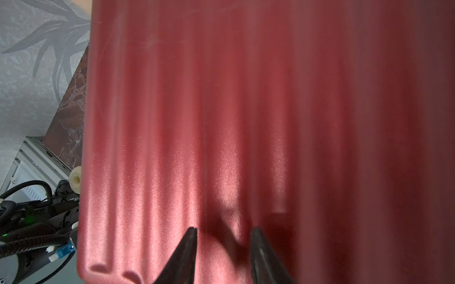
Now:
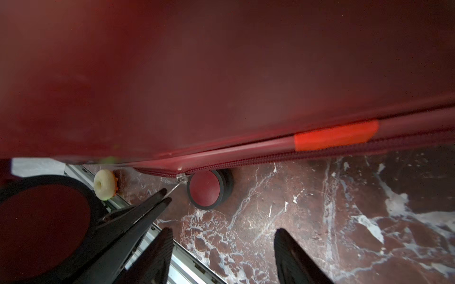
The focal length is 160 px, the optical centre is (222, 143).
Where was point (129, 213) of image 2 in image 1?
moved
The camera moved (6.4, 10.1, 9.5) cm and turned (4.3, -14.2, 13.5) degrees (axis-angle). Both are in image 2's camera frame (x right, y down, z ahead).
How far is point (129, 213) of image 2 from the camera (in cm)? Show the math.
Match in image 1: it moved, so can't triangulate
Depth ≈ 12.7 cm
